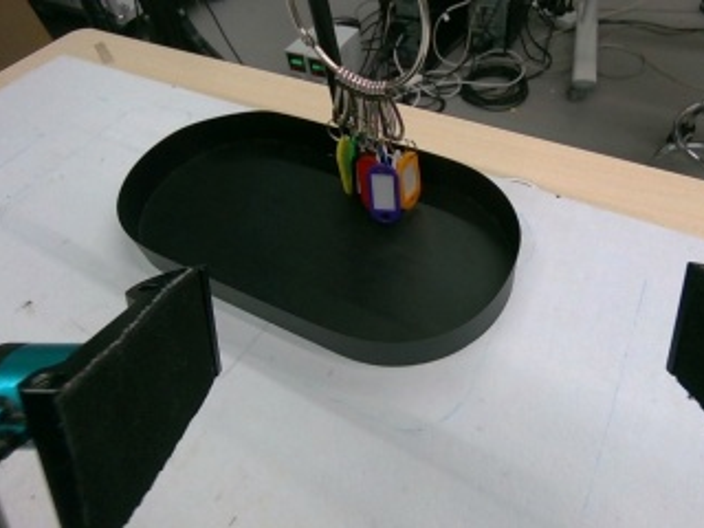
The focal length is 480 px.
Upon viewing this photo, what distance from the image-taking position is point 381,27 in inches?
63.70

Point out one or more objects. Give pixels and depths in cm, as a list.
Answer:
- tray (454, 331): 25.4 cm
- tags (381, 179): 31.2 cm

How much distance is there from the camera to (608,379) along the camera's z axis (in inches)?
9.90

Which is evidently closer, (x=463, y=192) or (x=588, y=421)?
(x=588, y=421)

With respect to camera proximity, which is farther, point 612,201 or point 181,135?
point 181,135

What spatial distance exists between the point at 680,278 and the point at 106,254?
0.40 metres

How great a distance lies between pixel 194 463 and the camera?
0.859 ft

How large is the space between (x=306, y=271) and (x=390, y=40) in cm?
150.9

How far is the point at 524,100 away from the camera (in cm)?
149.6

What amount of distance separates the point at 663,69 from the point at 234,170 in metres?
1.67

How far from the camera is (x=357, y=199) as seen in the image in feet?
1.20

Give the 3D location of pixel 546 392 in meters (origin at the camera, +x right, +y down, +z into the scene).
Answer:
(0.106, 0.070, 0.253)

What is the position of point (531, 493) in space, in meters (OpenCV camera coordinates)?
(0.087, 0.111, 0.224)

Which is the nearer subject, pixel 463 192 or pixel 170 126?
pixel 463 192

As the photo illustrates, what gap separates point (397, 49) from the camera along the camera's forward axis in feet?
5.18

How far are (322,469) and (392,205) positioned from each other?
170mm

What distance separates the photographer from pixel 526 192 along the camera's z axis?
0.35 meters

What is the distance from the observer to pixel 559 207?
13.07 inches
